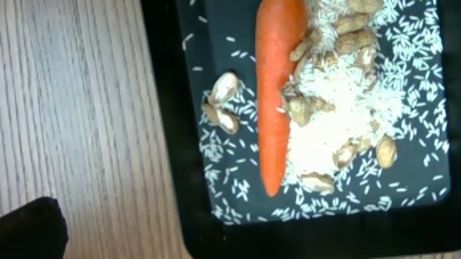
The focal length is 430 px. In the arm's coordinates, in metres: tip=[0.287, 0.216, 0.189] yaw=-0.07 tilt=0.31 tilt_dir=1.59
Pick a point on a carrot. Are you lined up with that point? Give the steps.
Carrot: at (278, 83)
Going straight down, the gripper lands at: (277, 86)
Offset right in the image: about 0.000 m
Offset up in the image: about 0.002 m
Image right, in the arm's axes = (cos(yaw), sin(yaw)) = (cos(-0.07), sin(-0.07)) = (0.998, -0.070)
Image up, in the arm's axes = (-sin(yaw), cos(yaw)) = (0.070, 0.998)
Move = offset right * image right + offset up * image up = 0.000 * (0.998, -0.070) + 0.002 * (0.070, 0.998) = (0.000, 0.002) m
Goal = tip + move = (0.287, 0.216) + (0.000, 0.002) = (0.287, 0.218) m
Distance to move = sqrt(0.000^2 + 0.002^2) = 0.002 m
Lined up (within 0.02 m)? 0.002 < 0.02, so yes
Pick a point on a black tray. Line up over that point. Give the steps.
Black tray: at (162, 29)
Going straight down, the gripper lands at: (277, 86)
Offset right in the image: about -0.075 m
Offset up in the image: about 0.033 m
Image right, in the arm's axes = (cos(yaw), sin(yaw)) = (cos(-0.07), sin(-0.07)) = (0.998, -0.070)
Image up, in the arm's axes = (-sin(yaw), cos(yaw)) = (0.070, 0.998)
Move = offset right * image right + offset up * image up = -0.075 * (0.998, -0.070) + 0.033 * (0.070, 0.998) = (-0.073, 0.038) m
Goal = tip + move = (0.287, 0.216) + (-0.073, 0.038) = (0.214, 0.254) m
Distance to move = sqrt((-0.073)^2 + 0.038^2) = 0.082 m
Lined up to begin with (within 0.02 m)? 0.082 >= 0.02, so no
